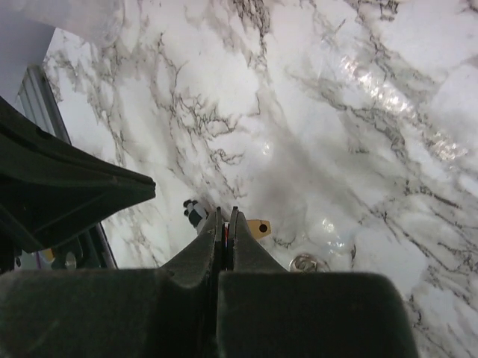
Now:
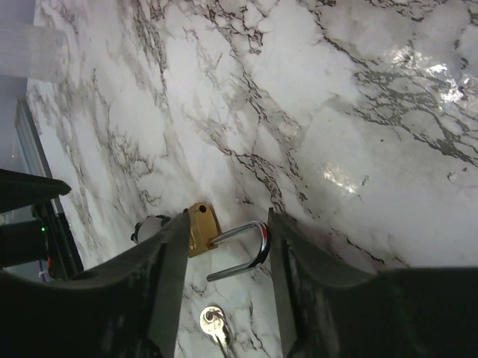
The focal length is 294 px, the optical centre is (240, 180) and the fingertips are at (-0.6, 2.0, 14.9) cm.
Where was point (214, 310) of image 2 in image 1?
[305, 258]
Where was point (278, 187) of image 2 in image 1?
[402, 136]
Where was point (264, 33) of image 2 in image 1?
[399, 3]
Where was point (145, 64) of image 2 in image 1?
[239, 29]
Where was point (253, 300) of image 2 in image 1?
[357, 243]
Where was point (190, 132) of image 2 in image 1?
[293, 91]
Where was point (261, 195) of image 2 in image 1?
[380, 144]
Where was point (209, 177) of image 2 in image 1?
[314, 132]
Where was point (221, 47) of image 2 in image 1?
[345, 14]
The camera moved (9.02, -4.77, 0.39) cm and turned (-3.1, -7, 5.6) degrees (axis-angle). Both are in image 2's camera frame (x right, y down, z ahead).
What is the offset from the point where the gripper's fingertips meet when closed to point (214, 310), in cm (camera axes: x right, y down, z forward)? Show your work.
Same point in image 1: (305, 258)
Lens distortion: small
With the camera's turn undone = (305, 258) rotated by (3.1, 7, -5.6) degrees = (350, 235)
Disparity in x = 350 − 214 = 136 px
Pixels from centre = 350 − 240 = 110 px
Depth = (focal length × move right − pixels from centre × move ahead) / disparity = (294 × 9.02 − 110 × 0.39) / 136 = (2651.88 − 42.9) / 136 = 2608.98 / 136 = 19.2 cm
Right of the camera ≈ -1.8 cm
Down from the camera ≈ 8.6 cm
Offset = (right, down, depth) − fingertips = (-1.8, 8.6, 19.2) − (-0.6, 2.0, 14.9) = (-1.2, 6.6, 4.3) cm
Between the fingers? no
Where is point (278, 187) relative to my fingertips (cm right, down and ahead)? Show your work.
Same point in image 1: (402, 136)
Lens distortion: small
With the camera's turn undone = (402, 136) rotated by (3.1, 7, -5.6) degrees = (448, 96)
Disparity in x = 448 − 278 = 170 px
Pixels from centre = 448 − 240 = 208 px
Depth = (focal length × move right − pixels from centre × move ahead) / disparity = (294 × 9.02 − 208 × 0.39) / 170 = (2651.88 − 81.12) / 170 = 2570.76 / 170 = 15.1 cm
Right of the camera = (x − centre x) × depth / focal length = (278 − 240) × 15.1 / 294 = 2.0 cm
Down from the camera = (y − centre y) × depth / focal length = (187 − 180) × 15.1 / 294 = 0.4 cm
Offset = (right, down, depth) − fingertips = (2.0, 0.4, 15.1) − (-0.6, 2.0, 14.9) = (2.6, -1.6, 0.2) cm
Between the fingers? maybe
